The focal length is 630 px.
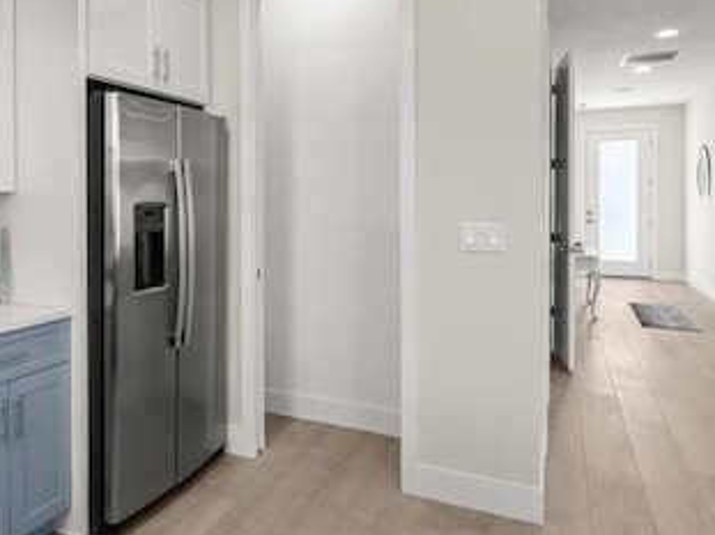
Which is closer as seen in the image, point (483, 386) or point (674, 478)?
point (483, 386)

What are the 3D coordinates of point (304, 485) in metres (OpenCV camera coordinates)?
(-0.28, 1.00, 3.06)

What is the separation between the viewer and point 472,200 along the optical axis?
288 cm

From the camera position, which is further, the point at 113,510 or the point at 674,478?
the point at 674,478

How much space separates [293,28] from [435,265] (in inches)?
71.7

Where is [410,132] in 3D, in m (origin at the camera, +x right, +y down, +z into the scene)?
(0.21, -0.62, 2.91)

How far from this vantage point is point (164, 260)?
2622 millimetres

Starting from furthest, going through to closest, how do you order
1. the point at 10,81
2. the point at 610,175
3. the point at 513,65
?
the point at 610,175, the point at 513,65, the point at 10,81

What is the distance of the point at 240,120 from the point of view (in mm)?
3125

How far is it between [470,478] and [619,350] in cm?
371

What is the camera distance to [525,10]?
2.72 meters

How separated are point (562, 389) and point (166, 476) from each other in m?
3.14

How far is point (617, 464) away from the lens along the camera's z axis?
3.63 metres

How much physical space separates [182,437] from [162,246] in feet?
2.90

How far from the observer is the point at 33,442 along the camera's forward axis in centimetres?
217

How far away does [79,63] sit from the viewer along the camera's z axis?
87.1 inches

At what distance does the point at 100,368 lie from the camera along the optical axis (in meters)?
2.38

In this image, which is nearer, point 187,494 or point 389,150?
point 187,494

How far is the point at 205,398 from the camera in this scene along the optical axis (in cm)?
302

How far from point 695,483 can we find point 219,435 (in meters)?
2.25

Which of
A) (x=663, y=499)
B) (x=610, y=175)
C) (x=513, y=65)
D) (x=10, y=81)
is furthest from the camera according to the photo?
(x=610, y=175)

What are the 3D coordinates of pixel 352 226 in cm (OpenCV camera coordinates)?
(-6, -25, 381)

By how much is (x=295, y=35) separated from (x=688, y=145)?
8.50 meters
